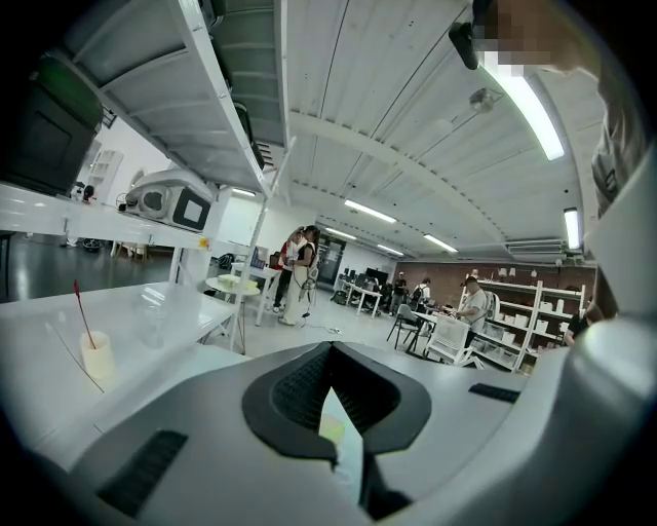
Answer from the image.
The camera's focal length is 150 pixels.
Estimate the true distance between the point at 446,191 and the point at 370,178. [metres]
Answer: 1.33 m
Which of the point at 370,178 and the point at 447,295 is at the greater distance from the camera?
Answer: The point at 447,295
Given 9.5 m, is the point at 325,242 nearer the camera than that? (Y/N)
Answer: Y
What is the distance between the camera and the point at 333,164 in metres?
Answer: 2.55 m
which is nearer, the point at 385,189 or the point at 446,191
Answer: The point at 446,191
